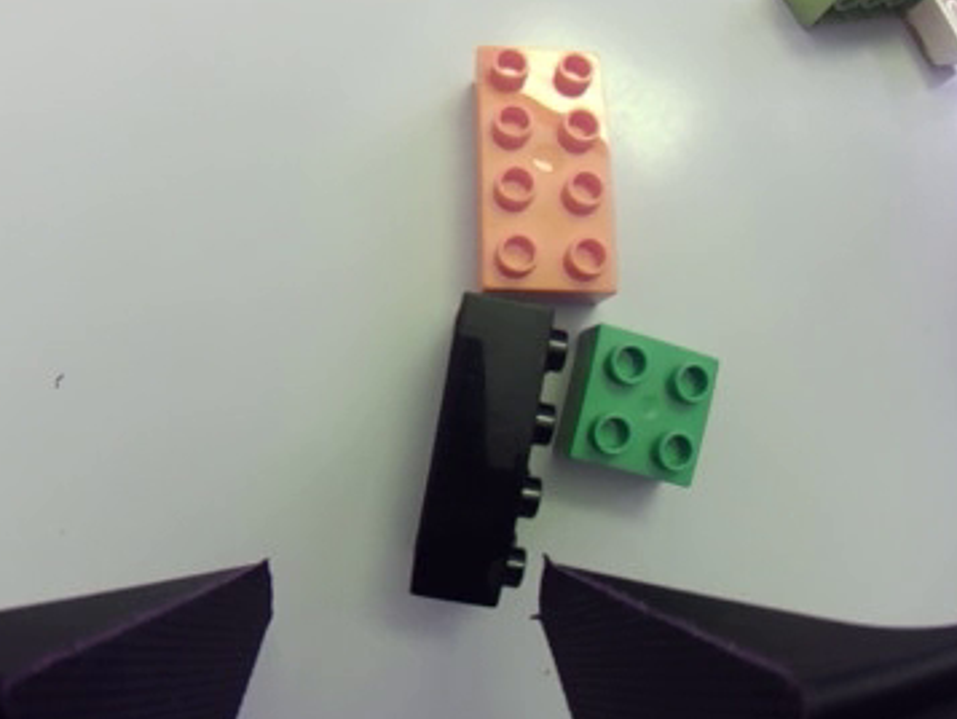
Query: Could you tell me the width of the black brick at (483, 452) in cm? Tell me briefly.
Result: Close to 1.9 centimeters.
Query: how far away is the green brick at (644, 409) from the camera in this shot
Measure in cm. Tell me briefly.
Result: About 13.0 centimeters.
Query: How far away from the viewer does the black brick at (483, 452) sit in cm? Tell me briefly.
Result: Its depth is about 12.3 centimeters.
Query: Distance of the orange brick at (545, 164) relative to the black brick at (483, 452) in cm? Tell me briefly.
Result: Straight line: 6.7 centimeters.
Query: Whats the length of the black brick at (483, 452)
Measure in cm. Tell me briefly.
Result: Best guess, 6.3 centimeters.
